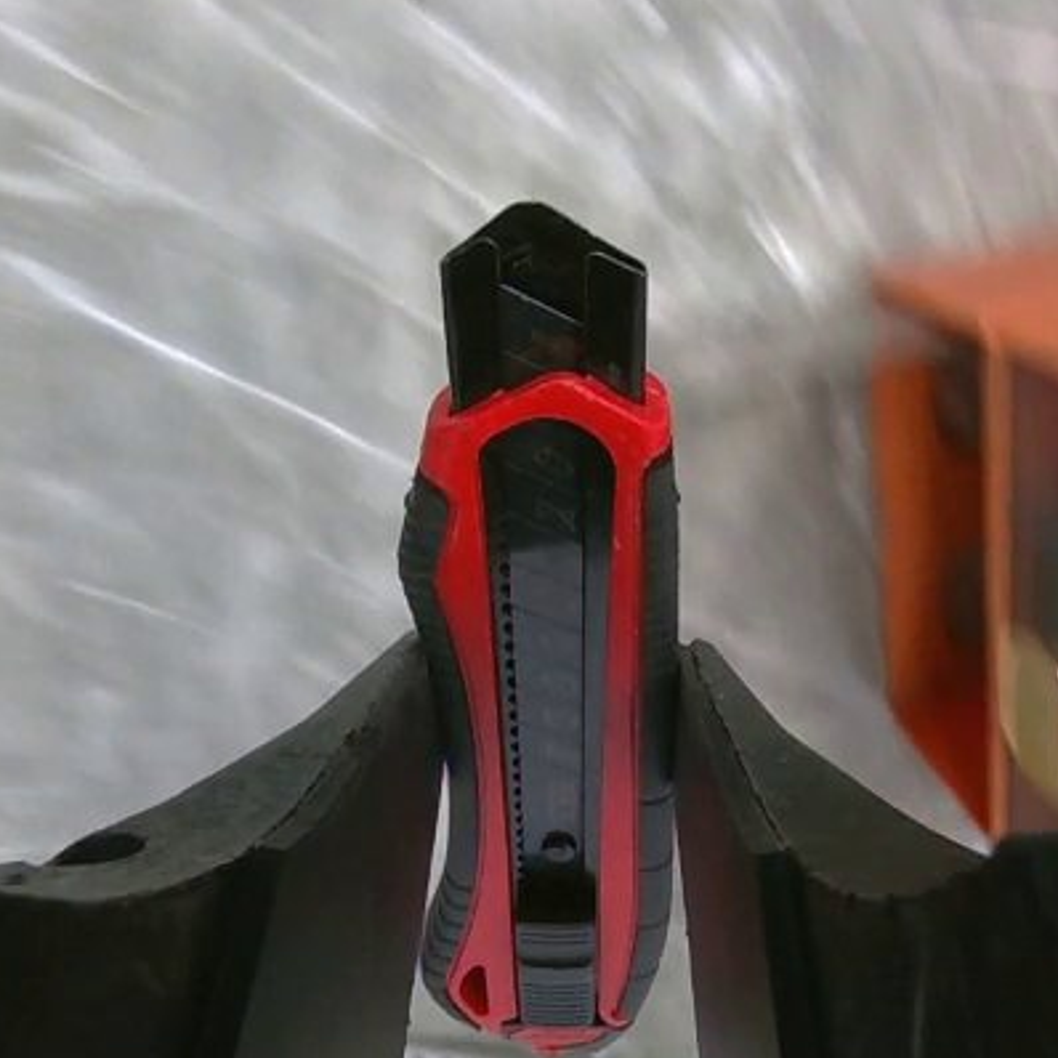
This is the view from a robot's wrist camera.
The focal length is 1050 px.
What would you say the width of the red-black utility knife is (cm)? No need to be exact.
~3 centimetres

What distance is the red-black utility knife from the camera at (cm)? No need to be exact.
~12 centimetres

